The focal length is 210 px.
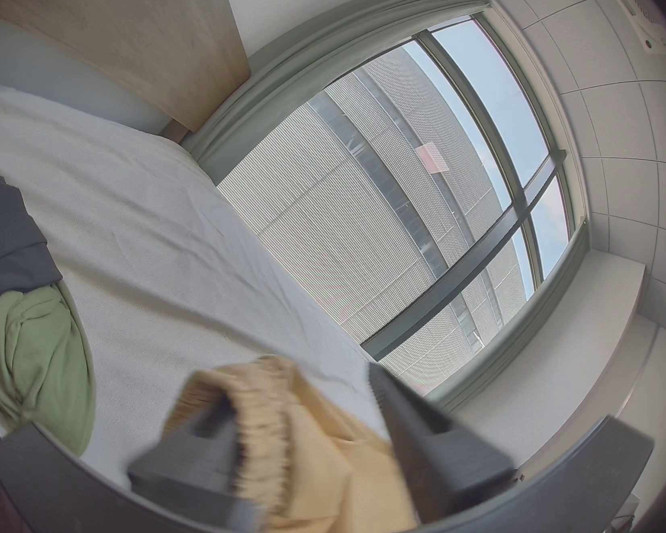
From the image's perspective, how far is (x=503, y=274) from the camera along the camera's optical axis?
1.403 m

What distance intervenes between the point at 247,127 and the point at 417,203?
1.013 meters

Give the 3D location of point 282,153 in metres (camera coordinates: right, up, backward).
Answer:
(-0.255, 0.580, -0.970)

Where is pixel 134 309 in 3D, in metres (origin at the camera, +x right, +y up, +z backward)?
(-0.234, -0.054, -0.182)

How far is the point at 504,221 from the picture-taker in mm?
1314

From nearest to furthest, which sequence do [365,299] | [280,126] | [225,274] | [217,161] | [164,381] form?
[164,381]
[225,274]
[217,161]
[280,126]
[365,299]

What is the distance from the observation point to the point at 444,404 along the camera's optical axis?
4.711 ft

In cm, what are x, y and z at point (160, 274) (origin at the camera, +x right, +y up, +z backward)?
(-26.0, -1.4, -25.4)

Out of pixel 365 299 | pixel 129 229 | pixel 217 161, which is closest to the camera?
pixel 129 229

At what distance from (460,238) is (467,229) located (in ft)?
0.288

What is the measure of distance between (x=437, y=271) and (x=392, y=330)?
0.497 m

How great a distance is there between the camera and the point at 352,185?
109.5 cm

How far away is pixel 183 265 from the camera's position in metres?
0.318

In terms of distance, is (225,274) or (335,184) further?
(335,184)

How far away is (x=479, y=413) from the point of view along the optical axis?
4.455 ft

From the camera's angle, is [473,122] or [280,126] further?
[473,122]

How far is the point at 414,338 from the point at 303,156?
4.343 feet

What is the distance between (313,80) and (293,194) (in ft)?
1.863

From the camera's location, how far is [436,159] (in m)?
1.146

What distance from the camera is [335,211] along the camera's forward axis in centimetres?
111.5

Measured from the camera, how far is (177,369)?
19.1cm

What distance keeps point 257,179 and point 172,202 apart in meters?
0.637

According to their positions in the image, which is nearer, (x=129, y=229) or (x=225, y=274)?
(x=129, y=229)
